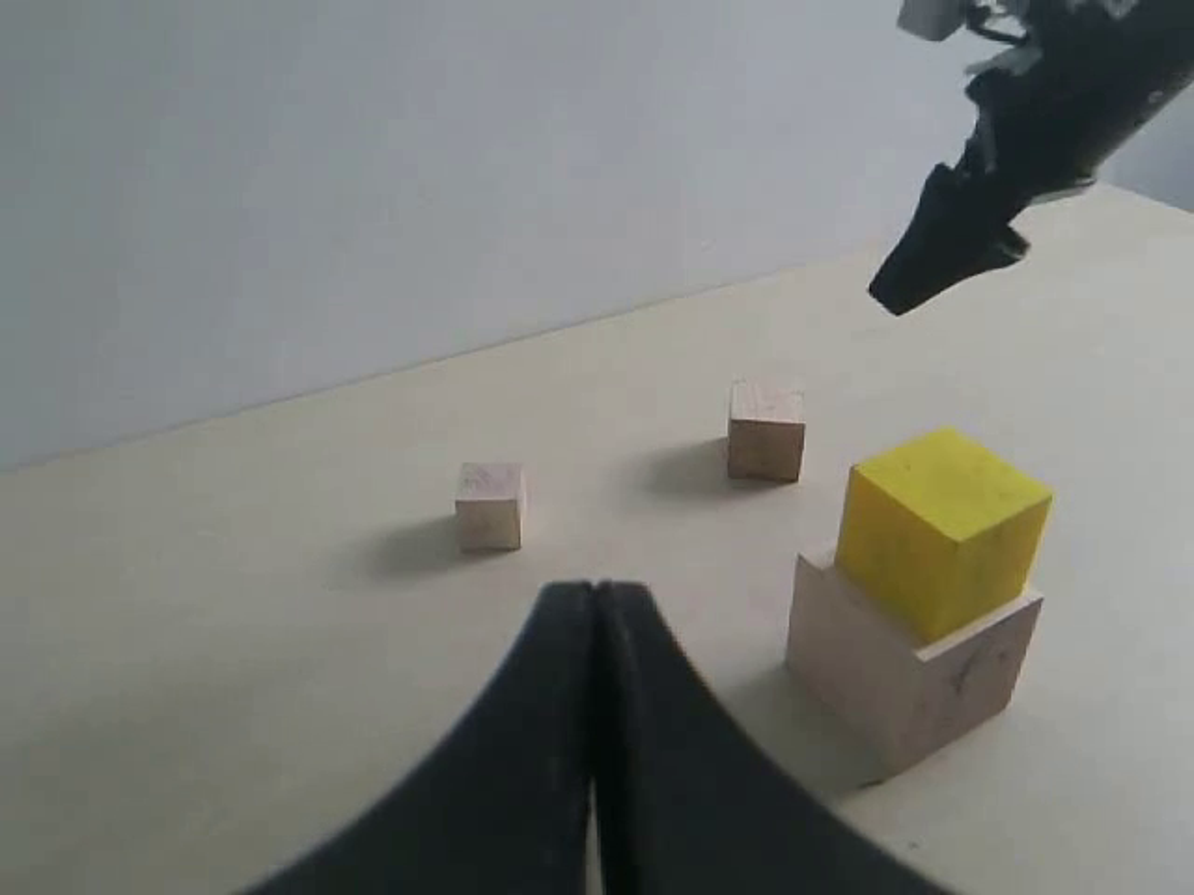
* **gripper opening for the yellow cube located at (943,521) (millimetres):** 91
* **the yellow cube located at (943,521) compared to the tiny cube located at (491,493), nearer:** yellow cube
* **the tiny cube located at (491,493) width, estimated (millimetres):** 42
